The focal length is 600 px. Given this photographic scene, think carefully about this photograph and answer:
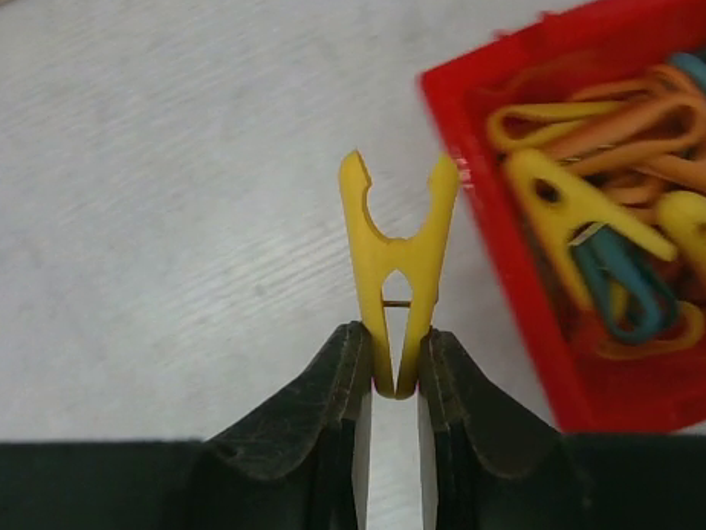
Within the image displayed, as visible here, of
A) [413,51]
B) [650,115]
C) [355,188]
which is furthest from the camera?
[413,51]

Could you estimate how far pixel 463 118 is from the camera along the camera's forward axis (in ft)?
0.548

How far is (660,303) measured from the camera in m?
0.170

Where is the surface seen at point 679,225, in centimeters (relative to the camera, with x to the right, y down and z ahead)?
(9.7, -1.2, 17.2)

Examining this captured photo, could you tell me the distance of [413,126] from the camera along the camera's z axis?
24.6cm

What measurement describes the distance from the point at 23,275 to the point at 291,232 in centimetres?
12.5

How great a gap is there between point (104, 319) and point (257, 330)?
2.75 inches

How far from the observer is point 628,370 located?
0.593ft

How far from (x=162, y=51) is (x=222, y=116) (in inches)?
1.61

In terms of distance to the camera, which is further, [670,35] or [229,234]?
[229,234]

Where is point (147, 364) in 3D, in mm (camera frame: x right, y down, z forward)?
(-88, 43, 267)

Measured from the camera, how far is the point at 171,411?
265 millimetres

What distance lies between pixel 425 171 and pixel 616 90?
0.262 ft

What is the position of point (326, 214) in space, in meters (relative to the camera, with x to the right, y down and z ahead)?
(-0.011, -0.021, 0.253)

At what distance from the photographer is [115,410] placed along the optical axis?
270 millimetres

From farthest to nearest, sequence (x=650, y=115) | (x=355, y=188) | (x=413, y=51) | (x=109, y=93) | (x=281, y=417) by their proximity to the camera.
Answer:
(x=109, y=93) → (x=413, y=51) → (x=650, y=115) → (x=355, y=188) → (x=281, y=417)

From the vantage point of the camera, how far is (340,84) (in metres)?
0.253

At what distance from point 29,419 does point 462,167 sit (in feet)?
0.747

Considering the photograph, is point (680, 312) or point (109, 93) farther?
point (109, 93)

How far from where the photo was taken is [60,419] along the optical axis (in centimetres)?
27.5

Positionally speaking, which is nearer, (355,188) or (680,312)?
(355,188)

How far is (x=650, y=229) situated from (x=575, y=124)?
45mm

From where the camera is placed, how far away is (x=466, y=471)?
64 mm
